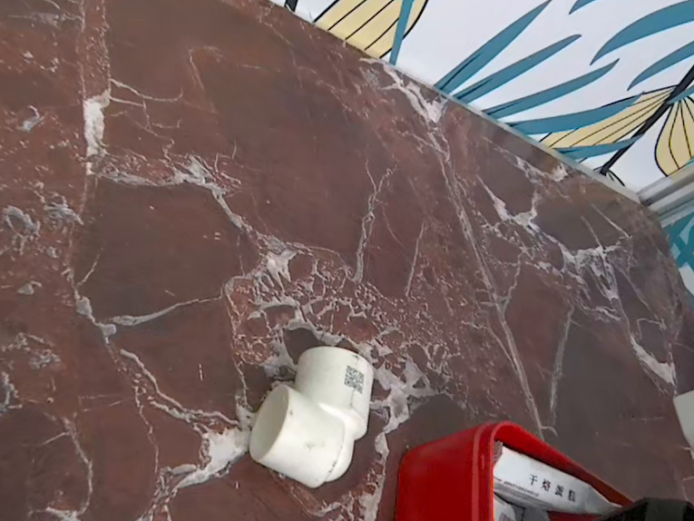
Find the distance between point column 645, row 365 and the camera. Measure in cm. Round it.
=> 58 cm
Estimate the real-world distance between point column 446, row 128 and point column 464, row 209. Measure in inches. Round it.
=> 3 in
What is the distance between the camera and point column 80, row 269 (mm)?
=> 259 mm
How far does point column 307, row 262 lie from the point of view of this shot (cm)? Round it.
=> 36 cm
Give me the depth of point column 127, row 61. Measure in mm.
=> 329 mm
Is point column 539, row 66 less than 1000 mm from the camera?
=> yes
